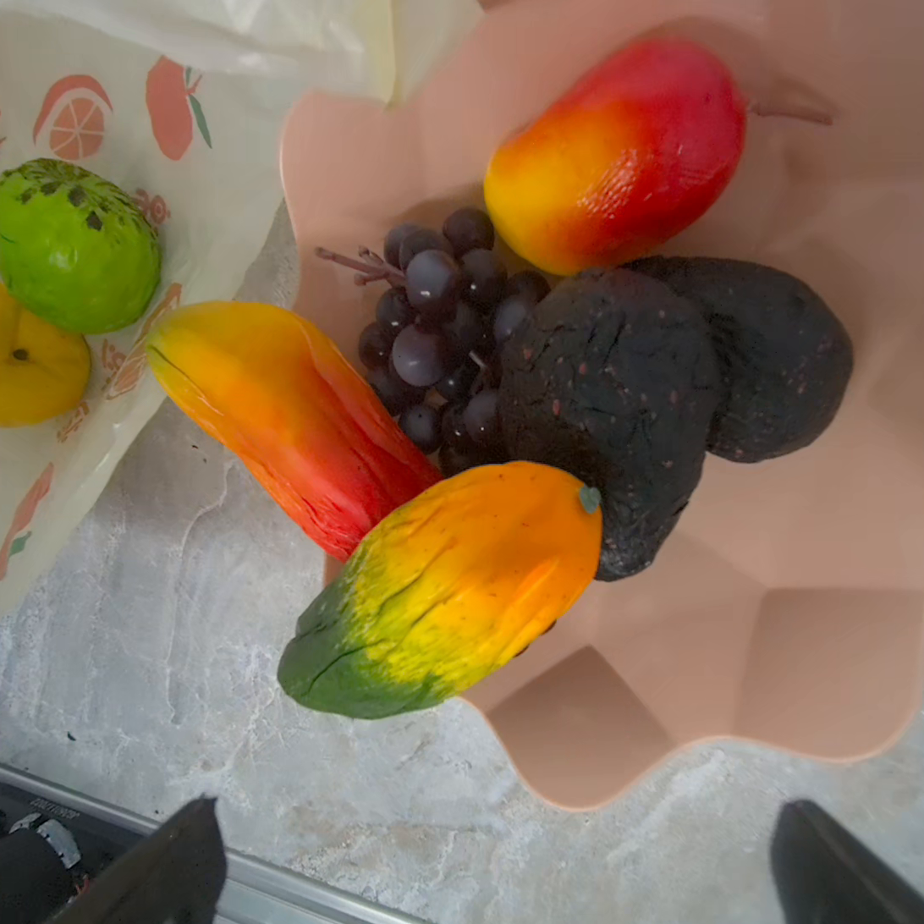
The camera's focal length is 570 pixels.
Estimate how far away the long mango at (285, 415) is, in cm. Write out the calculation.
Physical size ≈ 4.5 cm
Edges: (241, 460), (343, 358)
Size in the image = sqrt((343 - 241)^2 + (460 - 358)^2) = 144 px
Depth = focal length * physical size / size in the image = 570 * 4.5 / 144 = 17.8 cm
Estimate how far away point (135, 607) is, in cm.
35.0
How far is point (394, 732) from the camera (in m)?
0.301
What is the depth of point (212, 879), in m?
0.089
